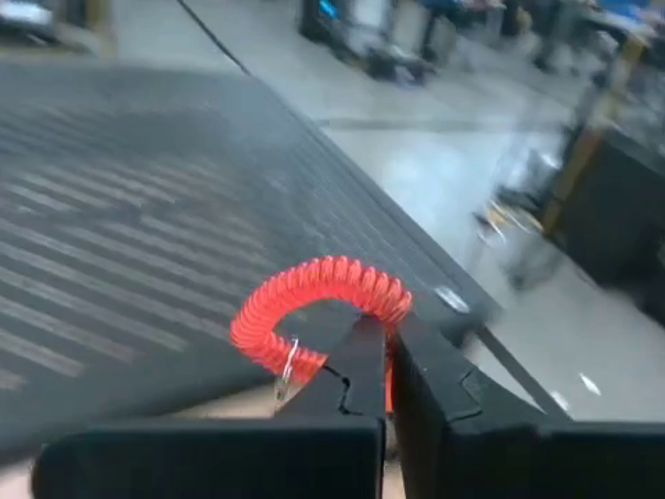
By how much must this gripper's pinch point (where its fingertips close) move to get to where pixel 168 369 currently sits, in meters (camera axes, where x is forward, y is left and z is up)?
(0.036, 0.067, -0.019)

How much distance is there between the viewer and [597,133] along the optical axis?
190.3 cm

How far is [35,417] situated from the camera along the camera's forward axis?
0.125 meters

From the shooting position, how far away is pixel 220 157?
267 millimetres

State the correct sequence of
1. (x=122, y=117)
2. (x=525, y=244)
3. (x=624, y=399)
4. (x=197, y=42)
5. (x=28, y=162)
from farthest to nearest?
(x=197, y=42) → (x=525, y=244) → (x=624, y=399) → (x=122, y=117) → (x=28, y=162)

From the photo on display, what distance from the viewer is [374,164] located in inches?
97.93

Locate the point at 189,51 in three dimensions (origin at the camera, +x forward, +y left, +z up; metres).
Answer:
(3.151, 0.997, 1.374)

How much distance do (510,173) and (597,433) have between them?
290.5 centimetres

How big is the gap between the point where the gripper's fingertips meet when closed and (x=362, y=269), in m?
0.017

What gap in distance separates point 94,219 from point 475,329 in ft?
0.568

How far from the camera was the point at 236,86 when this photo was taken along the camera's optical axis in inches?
14.58

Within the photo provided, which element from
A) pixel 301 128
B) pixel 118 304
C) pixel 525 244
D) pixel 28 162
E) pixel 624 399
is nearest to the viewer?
pixel 118 304

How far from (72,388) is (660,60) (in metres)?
2.681

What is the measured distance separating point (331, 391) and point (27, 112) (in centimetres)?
28.6

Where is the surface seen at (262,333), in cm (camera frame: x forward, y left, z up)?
(11.2, 1.7, -2.1)

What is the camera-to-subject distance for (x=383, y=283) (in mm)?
102

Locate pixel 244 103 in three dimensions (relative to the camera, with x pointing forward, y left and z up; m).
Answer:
(0.345, 0.067, 0.111)

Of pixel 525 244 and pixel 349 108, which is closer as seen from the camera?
pixel 525 244

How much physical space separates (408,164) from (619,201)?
3.649ft

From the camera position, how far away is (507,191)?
242.6 centimetres

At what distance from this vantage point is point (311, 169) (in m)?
0.274

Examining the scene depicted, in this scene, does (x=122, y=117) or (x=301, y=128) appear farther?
(x=301, y=128)

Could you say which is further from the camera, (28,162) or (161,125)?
(161,125)

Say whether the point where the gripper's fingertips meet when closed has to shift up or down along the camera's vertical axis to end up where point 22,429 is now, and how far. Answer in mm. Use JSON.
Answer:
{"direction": "down", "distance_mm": 29}

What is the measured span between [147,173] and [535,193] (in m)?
2.471

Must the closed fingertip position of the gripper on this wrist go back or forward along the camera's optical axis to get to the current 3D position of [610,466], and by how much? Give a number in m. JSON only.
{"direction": "back", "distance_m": 0.075}

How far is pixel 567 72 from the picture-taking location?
13.740ft
